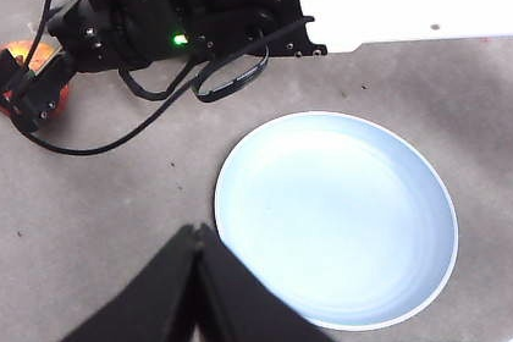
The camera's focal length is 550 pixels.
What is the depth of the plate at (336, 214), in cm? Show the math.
Actual span ≈ 19.7 cm
Edges: (253, 130), (426, 304)
Apparent span = √((426 − 253)² + (304 − 130)²) = 245 px
Depth = focal length × actual span / apparent span = 550 × 19.7 / 245 = 44.2 cm
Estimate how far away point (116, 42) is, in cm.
35.3
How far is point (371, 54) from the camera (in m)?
0.591
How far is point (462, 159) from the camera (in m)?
0.516
